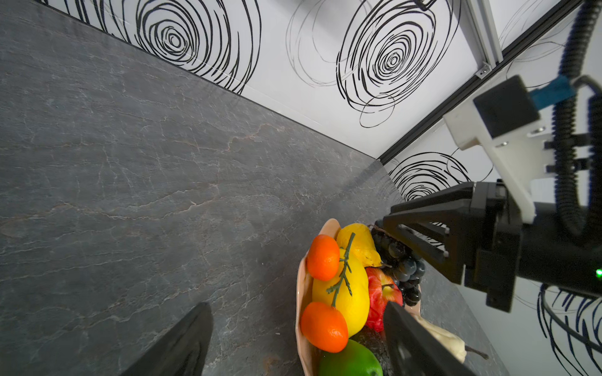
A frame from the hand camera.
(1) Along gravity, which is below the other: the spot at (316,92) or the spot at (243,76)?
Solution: The spot at (243,76)
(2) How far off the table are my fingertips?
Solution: 14.1 centimeters
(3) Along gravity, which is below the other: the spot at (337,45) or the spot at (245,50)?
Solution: The spot at (245,50)
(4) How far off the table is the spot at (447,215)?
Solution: 18.6 centimeters
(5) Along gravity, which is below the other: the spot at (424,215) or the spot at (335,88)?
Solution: The spot at (335,88)
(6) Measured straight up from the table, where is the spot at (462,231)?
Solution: 18.7 centimeters
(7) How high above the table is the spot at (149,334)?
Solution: 0.0 centimeters
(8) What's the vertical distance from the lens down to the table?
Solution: 22.4 centimeters
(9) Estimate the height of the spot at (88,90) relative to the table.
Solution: 0.0 centimeters
